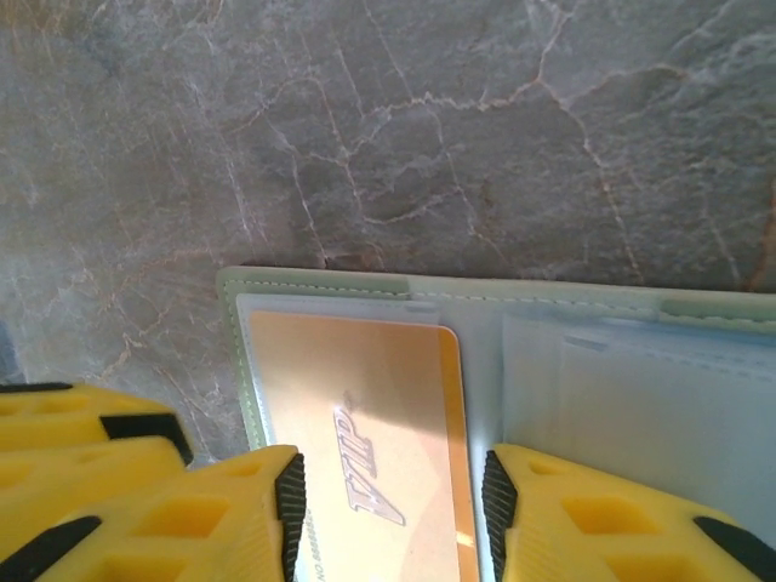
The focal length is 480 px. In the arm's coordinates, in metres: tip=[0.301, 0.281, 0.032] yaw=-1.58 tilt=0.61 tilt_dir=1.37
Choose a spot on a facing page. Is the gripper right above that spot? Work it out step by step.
Facing page: pixel (631, 388)
Going straight down, the gripper lands at: (417, 442)
Offset right in the image ≈ 0.038 m
Offset up in the image ≈ 0.025 m
Image right, in the arm's axes = (cos(yaw), sin(yaw)) = (cos(-1.58), sin(-1.58)) = (-0.009, -1.000)
Image up, in the arm's axes = (-sin(yaw), cos(yaw)) = (1.000, -0.009)
Move = offset right × image right + offset up × image up = 0.038 × (-0.009, -1.000) + 0.025 × (1.000, -0.009) = (0.025, -0.038) m
New position = tip + move = (0.301, 0.281) + (0.025, -0.038) = (0.326, 0.243) m
Distance to move = √(0.025² + (-0.038)²) = 0.045 m
Lined up (within 0.02 m)? 0.045 ≥ 0.02, so no
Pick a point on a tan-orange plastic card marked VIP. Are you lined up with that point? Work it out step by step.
Tan-orange plastic card marked VIP: pixel (364, 400)
Going straight down, the gripper lands at: (417, 442)
Offset right in the image ≈ -0.014 m
Offset up in the image ≈ 0.005 m
Image right, in the arm's axes = (cos(yaw), sin(yaw)) = (cos(-1.58), sin(-1.58)) = (-0.009, -1.000)
Image up, in the arm's axes = (-sin(yaw), cos(yaw)) = (1.000, -0.009)
Move = offset right × image right + offset up × image up = -0.014 × (-0.009, -1.000) + 0.005 × (1.000, -0.009) = (0.005, 0.014) m
New position = tip + move = (0.301, 0.281) + (0.005, 0.014) = (0.306, 0.295) m
Distance to move = √(0.005² + 0.014²) = 0.015 m
Lined up (within 0.02 m)? 0.015 < 0.02, so yes
